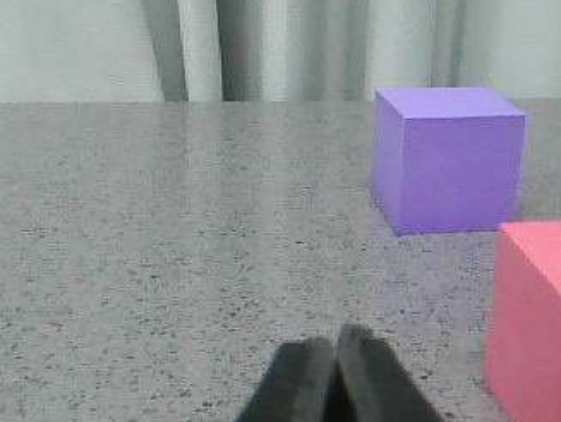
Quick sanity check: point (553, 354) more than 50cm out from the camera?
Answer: No.
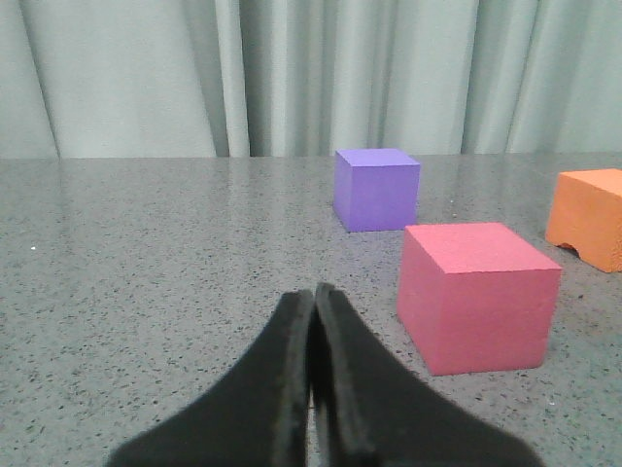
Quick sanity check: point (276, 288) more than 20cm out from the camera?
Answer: Yes.
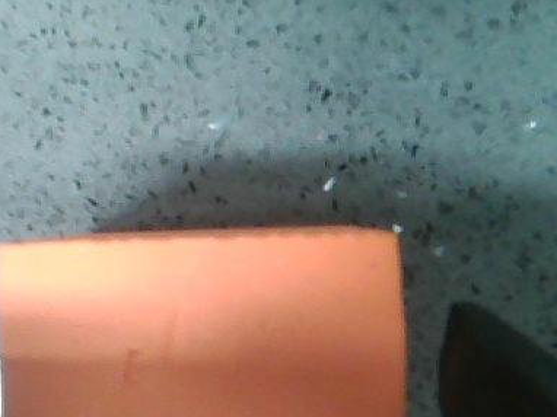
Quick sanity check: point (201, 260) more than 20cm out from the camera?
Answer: No.
